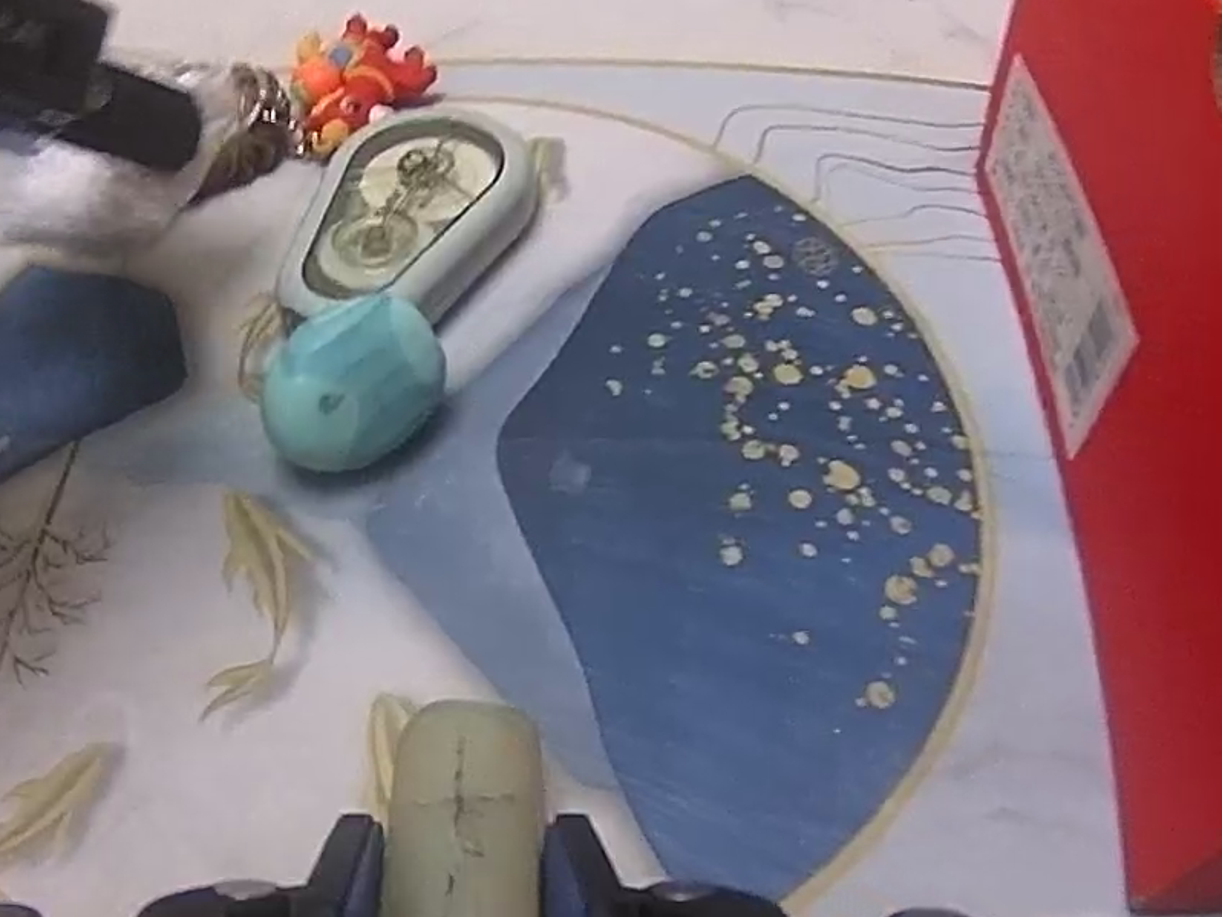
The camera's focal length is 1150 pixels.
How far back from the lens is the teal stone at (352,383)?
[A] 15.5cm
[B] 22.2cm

[B]

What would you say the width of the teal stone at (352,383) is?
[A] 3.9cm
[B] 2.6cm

[A]

